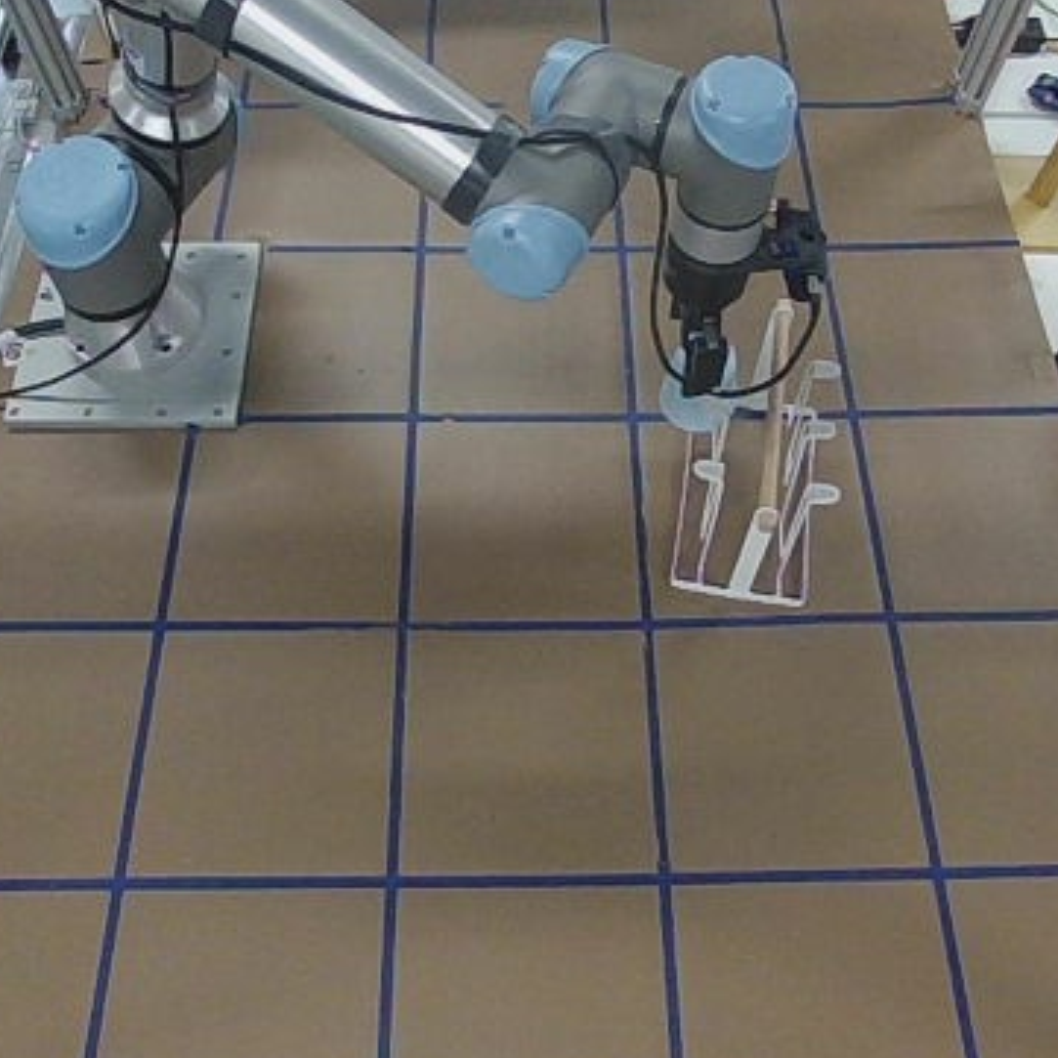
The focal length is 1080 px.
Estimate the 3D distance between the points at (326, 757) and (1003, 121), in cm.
124.0
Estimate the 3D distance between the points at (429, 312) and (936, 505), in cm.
59.5
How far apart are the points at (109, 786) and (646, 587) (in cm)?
53.7
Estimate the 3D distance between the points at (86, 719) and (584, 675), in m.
0.473
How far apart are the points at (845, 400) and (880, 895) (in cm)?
51.2
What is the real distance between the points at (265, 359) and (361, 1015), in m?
0.681
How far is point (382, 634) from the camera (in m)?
1.055
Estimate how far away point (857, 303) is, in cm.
125.2
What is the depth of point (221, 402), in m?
1.182
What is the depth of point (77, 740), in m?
1.008
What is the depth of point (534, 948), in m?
0.917
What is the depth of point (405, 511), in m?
1.122
